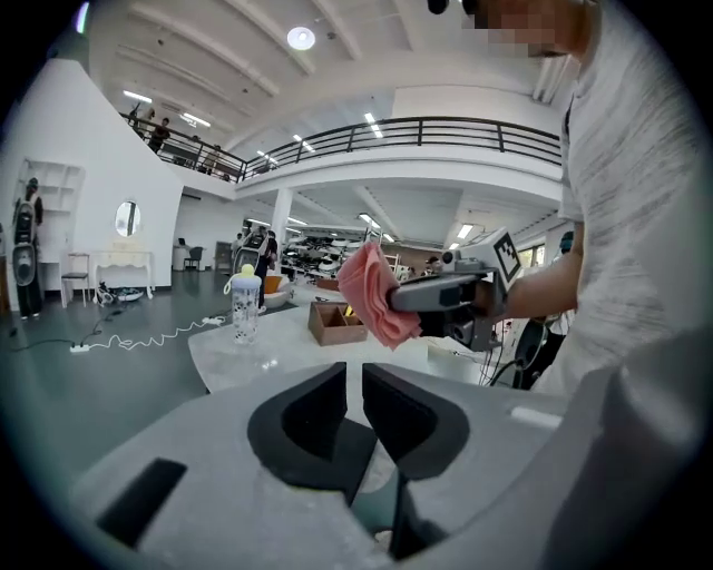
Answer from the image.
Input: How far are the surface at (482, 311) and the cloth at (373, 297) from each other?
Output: 142 millimeters.
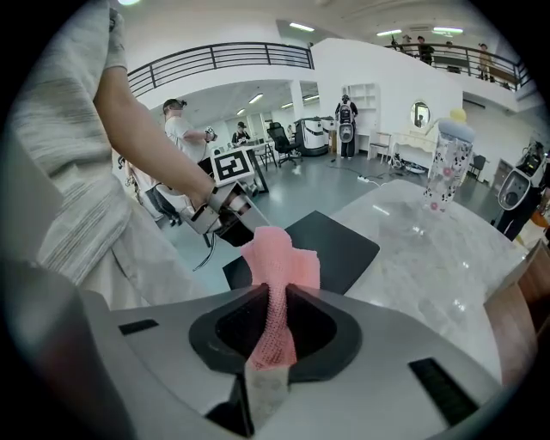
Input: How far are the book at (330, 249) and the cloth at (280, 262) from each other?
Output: 115 millimeters.
